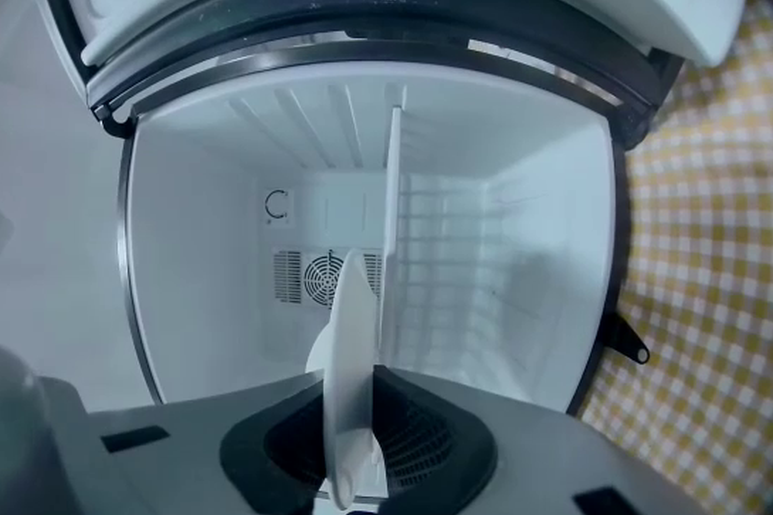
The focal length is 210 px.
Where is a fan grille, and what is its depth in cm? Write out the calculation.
Position in the image: (318, 275)
Opposite edges: (314, 302), (327, 251)
Span in the image = sqrt((327 - 314)^2 + (302 - 251)^2) = 53 px
True span ≈ 8.6 cm
Depth = focal length * true span / span in the image = 210 * 8.6 / 53 = 34.1 cm
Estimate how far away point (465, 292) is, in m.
0.324
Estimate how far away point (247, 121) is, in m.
0.157
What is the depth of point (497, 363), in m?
0.253
